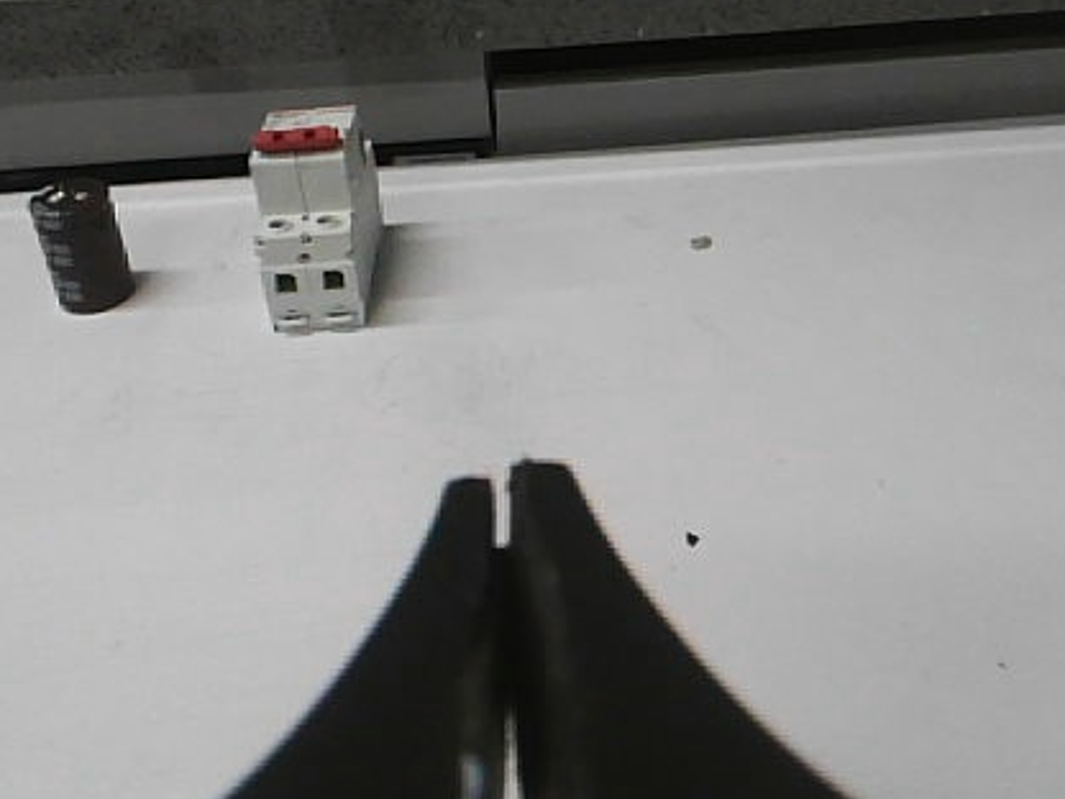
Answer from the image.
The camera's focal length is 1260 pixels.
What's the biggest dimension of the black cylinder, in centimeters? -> Roughly 5.3 centimetres at its longest.
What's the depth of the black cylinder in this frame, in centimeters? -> It's roughly 47.8 centimetres from the lens.
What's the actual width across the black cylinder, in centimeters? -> Probably around 2.7 centimetres.
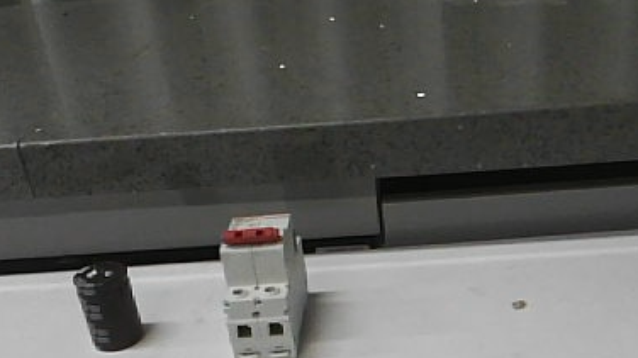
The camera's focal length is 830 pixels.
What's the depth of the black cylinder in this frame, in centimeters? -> It's roughly 48.0 centimetres from the lens.
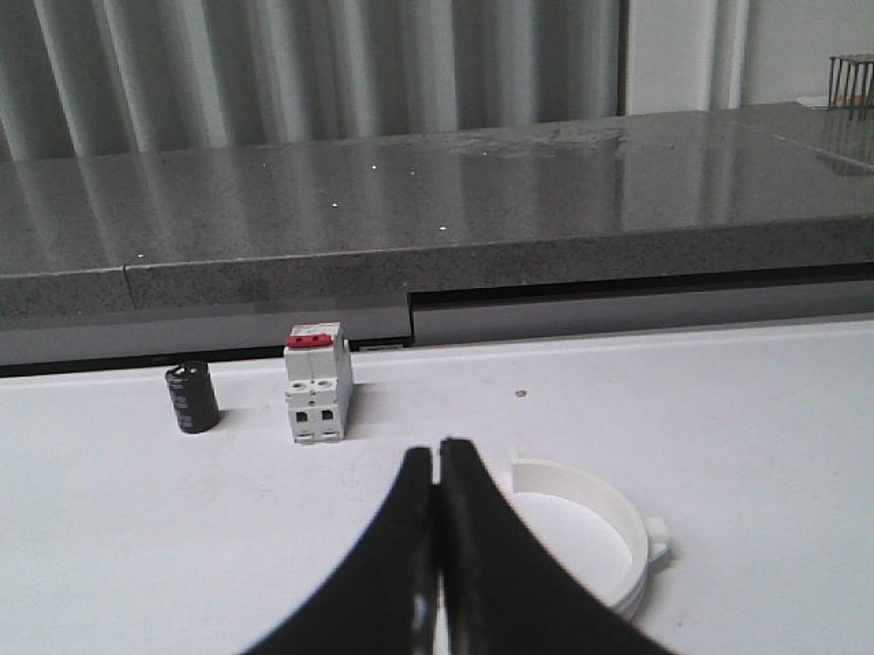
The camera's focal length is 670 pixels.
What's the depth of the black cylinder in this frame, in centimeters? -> It's roughly 48.2 centimetres from the lens.
